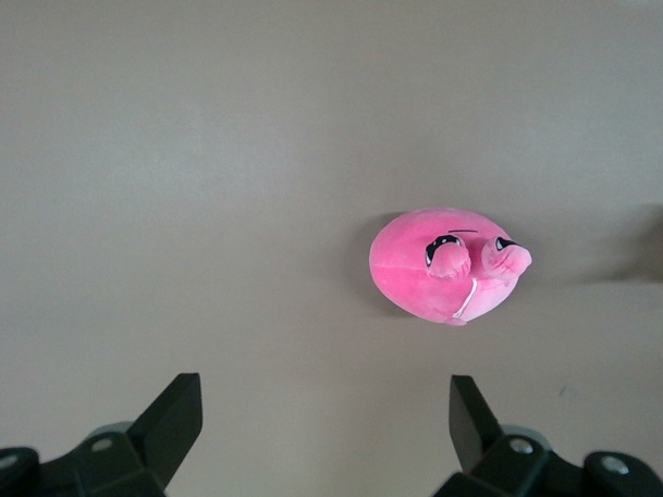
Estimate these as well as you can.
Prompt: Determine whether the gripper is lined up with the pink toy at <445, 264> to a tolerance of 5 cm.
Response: No

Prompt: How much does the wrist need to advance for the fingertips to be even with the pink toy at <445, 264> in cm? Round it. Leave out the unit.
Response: 27

